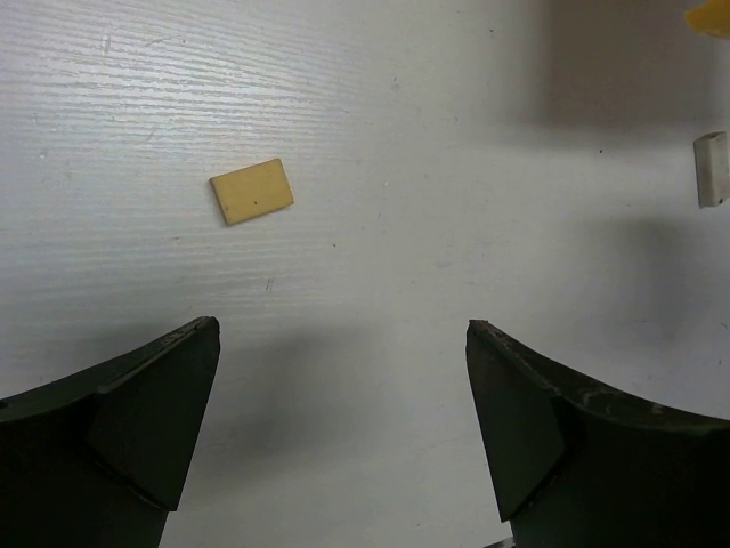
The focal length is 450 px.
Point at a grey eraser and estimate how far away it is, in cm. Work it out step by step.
Position in the image: (711, 147)
Edges: (710, 133), (715, 205)
Size in the image = sqrt((715 - 710)^2 + (205 - 133)^2) = 72 px
Actual size ≈ 5.5 cm
Distance from the camera = focal length * actual size / size in the image = 450 * 5.5 / 72 = 34.4 cm
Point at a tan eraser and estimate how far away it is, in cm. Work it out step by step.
Position in the image: (254, 191)
Edges: (217, 202), (287, 180)
Size in the image = sqrt((287 - 217)^2 + (202 - 180)^2) = 73 px
Actual size ≈ 3.3 cm
Distance from the camera = focal length * actual size / size in the image = 450 * 3.3 / 73 = 20.3 cm
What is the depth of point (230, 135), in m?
0.204
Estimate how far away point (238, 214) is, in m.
0.203
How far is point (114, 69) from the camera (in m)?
0.182
